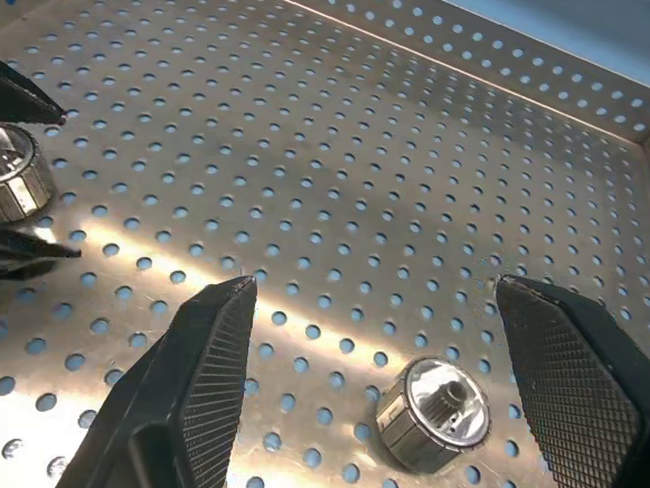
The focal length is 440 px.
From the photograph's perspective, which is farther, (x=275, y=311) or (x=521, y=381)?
(x=275, y=311)

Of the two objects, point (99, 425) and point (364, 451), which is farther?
point (364, 451)

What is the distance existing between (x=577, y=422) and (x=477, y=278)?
0.19 meters

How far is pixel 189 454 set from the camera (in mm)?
64

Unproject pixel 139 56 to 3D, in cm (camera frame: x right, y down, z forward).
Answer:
(-12.4, -12.6, 29.2)

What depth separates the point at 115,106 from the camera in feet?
0.86

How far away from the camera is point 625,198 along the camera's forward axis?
1.113 ft

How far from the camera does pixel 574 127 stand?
37.9cm

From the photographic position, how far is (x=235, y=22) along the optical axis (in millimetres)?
338

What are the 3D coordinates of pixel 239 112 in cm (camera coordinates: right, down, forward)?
(-5.5, -8.5, 28.2)

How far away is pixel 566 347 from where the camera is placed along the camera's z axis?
0.250 feet

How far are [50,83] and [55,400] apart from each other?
18.9cm

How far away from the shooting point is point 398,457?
177mm

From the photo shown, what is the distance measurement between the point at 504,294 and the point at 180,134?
21.6cm

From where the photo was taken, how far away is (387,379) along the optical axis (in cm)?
20.5

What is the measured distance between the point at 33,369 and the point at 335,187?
174mm

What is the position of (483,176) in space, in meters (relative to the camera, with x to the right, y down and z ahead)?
(0.112, -0.048, 0.310)

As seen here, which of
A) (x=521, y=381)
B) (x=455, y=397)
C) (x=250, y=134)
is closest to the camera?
(x=521, y=381)

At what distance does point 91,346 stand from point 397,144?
22.0 centimetres

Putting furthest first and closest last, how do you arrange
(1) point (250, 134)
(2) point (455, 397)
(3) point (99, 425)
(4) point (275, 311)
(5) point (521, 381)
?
1. (1) point (250, 134)
2. (4) point (275, 311)
3. (2) point (455, 397)
4. (5) point (521, 381)
5. (3) point (99, 425)

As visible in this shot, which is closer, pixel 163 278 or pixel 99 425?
pixel 99 425

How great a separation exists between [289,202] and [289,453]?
0.431 feet

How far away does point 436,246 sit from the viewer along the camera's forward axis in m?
0.26
